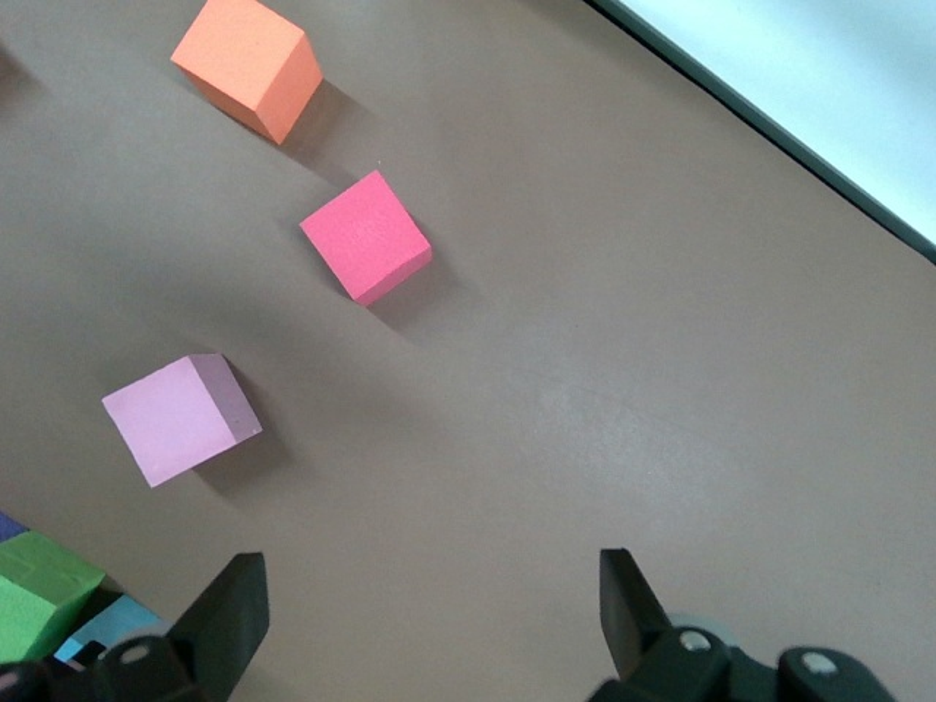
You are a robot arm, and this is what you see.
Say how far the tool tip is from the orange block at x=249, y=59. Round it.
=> Around 33 cm to the orange block at x=249, y=59.
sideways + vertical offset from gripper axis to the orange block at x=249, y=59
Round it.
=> Move the gripper 12 cm left and 22 cm up.
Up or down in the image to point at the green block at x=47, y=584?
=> Down, in the image.
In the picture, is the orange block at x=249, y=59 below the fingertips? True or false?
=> False.
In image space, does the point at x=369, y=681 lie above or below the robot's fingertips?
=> In the picture, the point at x=369, y=681 is below the robot's fingertips.
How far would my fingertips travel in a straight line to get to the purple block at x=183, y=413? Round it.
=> Close to 25 cm.
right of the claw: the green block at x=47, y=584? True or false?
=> False.
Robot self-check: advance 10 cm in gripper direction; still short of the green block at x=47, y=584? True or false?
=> True.
